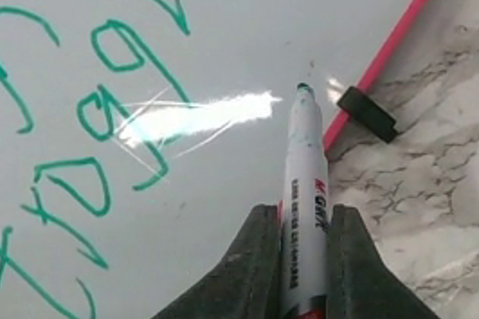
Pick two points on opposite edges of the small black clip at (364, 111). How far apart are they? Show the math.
Real size: about 3.7 cm
Edge pixels: (345, 94), (395, 138)
Size in pixels = sqrt((395 - 345)^2 + (138 - 94)^2) = 67 px
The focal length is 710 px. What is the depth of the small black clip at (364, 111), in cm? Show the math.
Distance = focal length * real size / size in pixels = 710 * 3.7 / 67 = 39.2 cm
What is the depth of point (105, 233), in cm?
37.2
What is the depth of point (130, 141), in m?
0.370
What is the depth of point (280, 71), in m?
0.372
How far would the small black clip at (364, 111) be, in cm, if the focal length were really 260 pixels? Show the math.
Distance = focal length * real size / size in pixels = 260 * 3.7 / 67 = 14.4 cm
